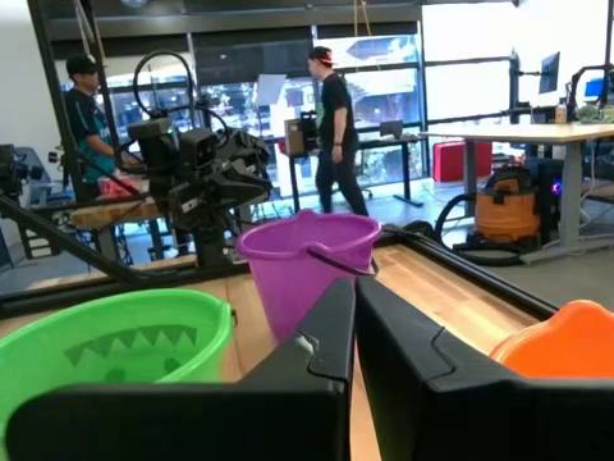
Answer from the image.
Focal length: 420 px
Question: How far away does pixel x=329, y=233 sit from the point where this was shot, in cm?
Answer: 54.4 centimetres.

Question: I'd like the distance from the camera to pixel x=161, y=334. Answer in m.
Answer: 0.350 metres.

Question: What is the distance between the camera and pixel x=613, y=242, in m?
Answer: 2.836 metres.

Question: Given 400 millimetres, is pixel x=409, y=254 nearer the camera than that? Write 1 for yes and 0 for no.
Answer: 0

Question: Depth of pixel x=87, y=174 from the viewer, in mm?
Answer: 2179 millimetres.

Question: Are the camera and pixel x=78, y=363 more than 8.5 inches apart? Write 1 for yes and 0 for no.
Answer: 1

